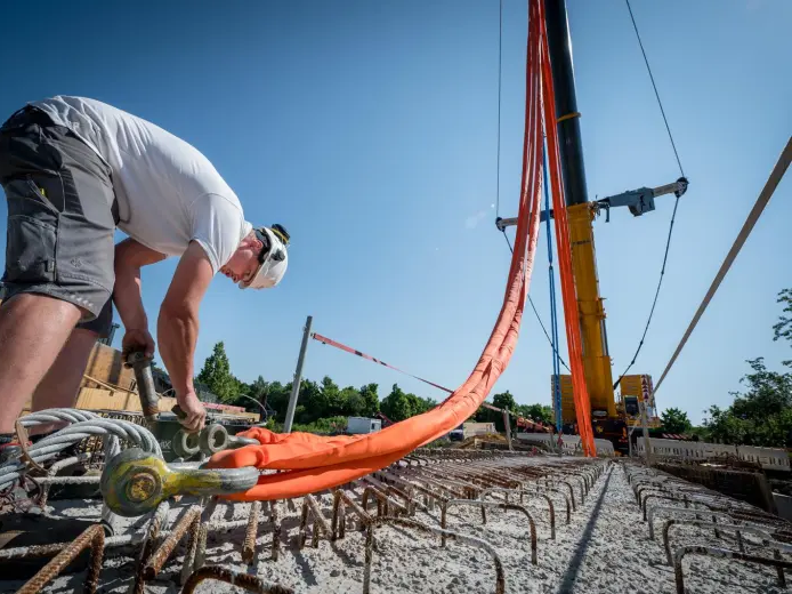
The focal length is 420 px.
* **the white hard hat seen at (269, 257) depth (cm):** 151.9
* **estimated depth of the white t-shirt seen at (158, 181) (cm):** 112.3
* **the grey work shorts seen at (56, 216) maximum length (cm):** 52.9
